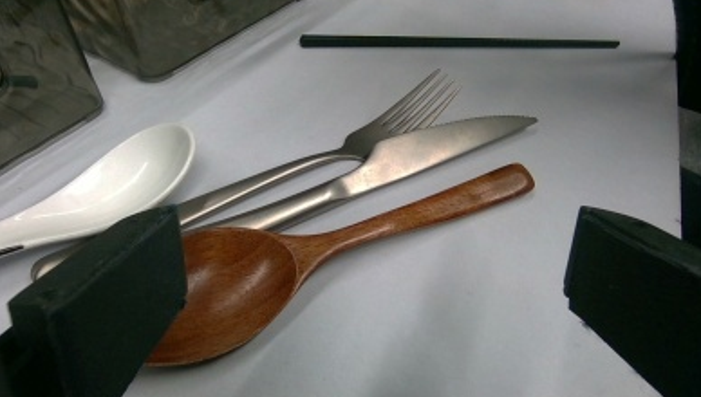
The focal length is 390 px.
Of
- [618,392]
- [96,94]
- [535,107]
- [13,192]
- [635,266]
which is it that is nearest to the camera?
[635,266]

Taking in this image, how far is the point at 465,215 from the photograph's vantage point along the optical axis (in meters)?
0.174

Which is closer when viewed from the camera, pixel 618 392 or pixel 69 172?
pixel 618 392

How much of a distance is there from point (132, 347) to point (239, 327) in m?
0.059

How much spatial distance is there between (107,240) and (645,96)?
0.309m

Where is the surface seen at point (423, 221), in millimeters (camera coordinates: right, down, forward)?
(29, 9, 160)

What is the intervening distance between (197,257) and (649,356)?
0.402 ft

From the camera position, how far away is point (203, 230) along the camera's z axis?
0.136 m

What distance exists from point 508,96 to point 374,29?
102mm

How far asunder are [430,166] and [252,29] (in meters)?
0.155

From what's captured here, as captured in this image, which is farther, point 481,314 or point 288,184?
point 288,184

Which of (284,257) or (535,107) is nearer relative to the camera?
(284,257)

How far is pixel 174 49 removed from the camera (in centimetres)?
20.5

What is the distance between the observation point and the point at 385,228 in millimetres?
154

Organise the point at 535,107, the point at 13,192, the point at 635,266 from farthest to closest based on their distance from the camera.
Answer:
1. the point at 535,107
2. the point at 13,192
3. the point at 635,266

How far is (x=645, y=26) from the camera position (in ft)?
1.067

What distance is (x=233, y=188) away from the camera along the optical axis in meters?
0.163

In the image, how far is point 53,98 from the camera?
16.3 centimetres

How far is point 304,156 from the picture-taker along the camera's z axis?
7.30 inches

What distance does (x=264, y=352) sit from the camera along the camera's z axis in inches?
4.98

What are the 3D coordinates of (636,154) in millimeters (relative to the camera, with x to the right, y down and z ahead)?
(156, -24, 216)

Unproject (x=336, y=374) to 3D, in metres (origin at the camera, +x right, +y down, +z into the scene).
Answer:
(-0.004, 0.056, 0.125)

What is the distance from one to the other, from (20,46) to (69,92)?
0.028 metres
